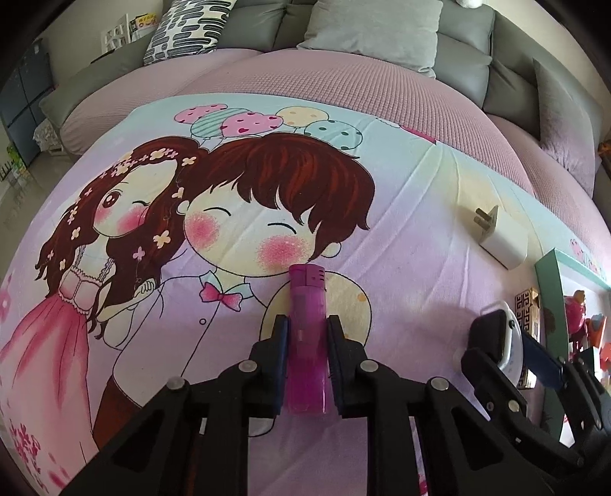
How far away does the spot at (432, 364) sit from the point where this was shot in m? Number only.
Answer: 0.11
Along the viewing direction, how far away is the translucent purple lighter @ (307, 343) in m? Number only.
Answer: 0.11
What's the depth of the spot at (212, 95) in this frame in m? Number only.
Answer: 0.26
